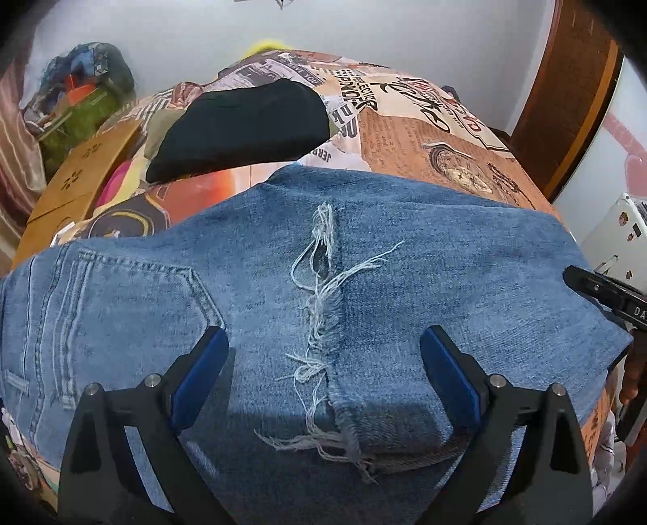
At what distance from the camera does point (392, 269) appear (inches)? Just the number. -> 4.8
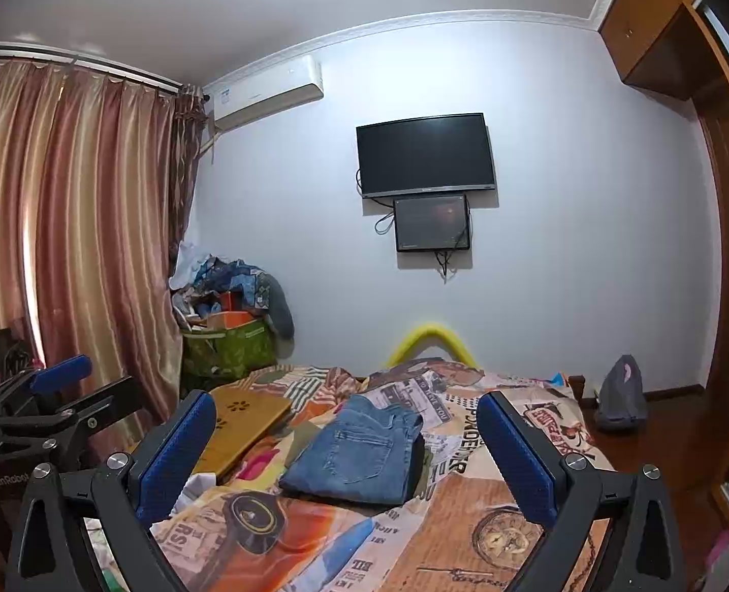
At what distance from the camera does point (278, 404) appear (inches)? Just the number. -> 39.4
